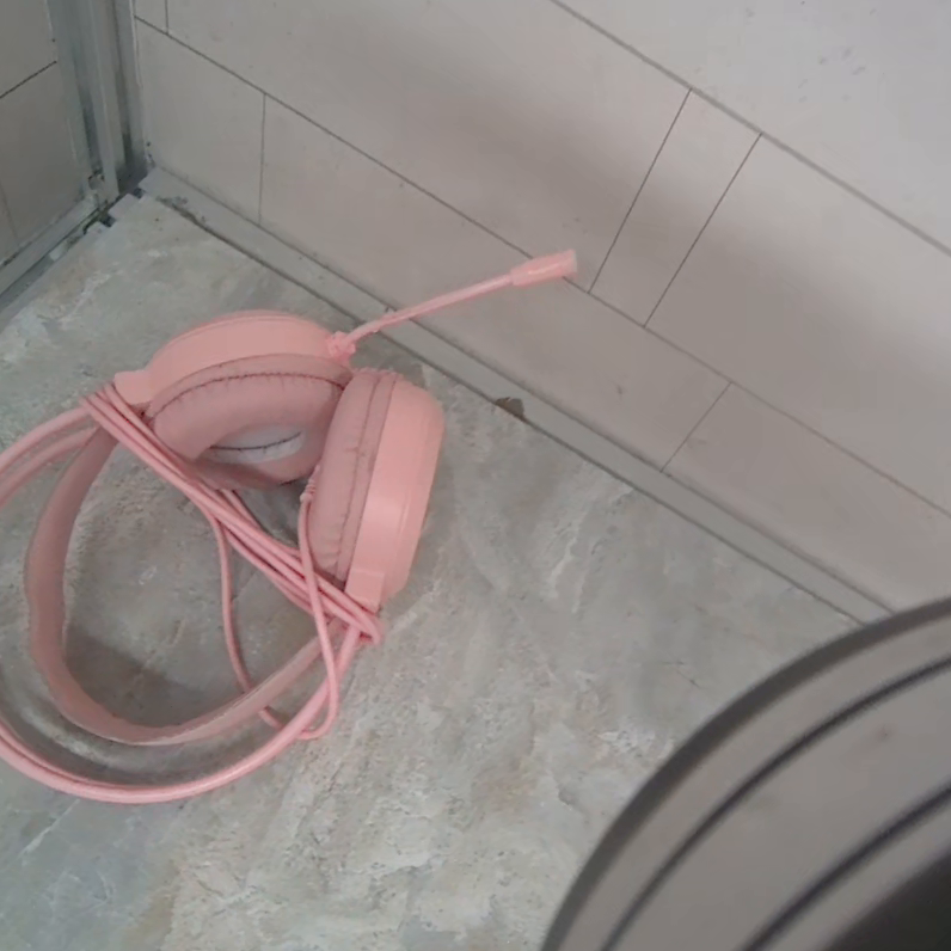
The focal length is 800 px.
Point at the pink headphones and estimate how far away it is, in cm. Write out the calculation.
Position in the image: (247, 406)
Opposite edges: (85, 400), (408, 571)
Size in pixels = √((408 - 85)² + (571 - 400)²) = 365 px
Physical size ≈ 15.3 cm
Depth = focal length × physical size / size in pixels = 800 × 15.3 / 365 = 33.5 cm
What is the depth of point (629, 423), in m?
0.530
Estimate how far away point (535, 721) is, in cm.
42.2
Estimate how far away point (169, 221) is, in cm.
48.4
